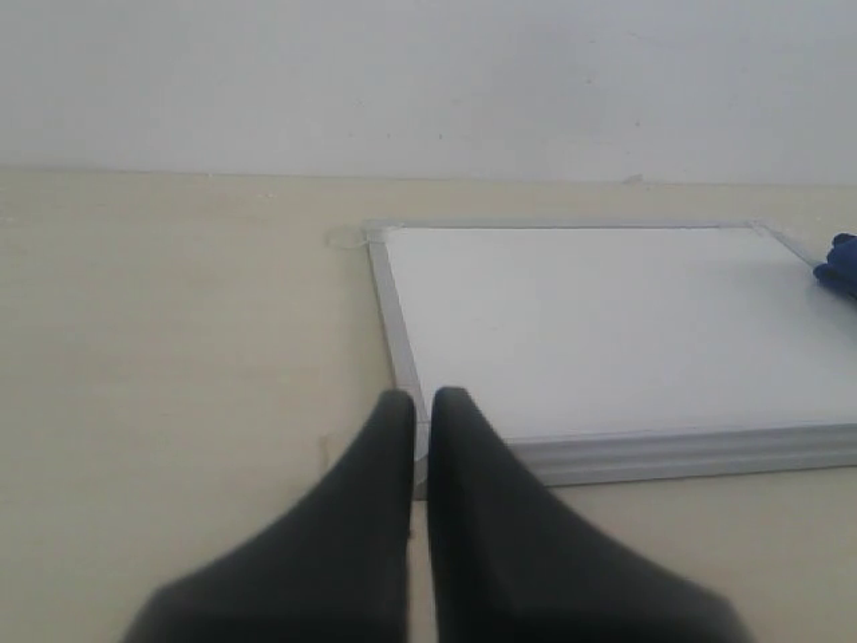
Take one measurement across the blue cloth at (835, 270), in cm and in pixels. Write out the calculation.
Real size ≈ 4.9 cm
Opposite edges: (835, 236), (835, 290)
Size in the image = 290 − 236 = 54 px
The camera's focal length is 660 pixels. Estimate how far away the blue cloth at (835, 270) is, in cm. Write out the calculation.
Distance = focal length × real size ÷ size in the image = 660 × 4.9 ÷ 54 = 59.9 cm
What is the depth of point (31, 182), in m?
0.60
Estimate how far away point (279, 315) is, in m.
0.47
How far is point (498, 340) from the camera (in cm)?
45.6
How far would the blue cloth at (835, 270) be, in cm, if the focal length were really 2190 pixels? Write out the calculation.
Distance = focal length × real size ÷ size in the image = 2190 × 4.9 ÷ 54 = 198.7 cm
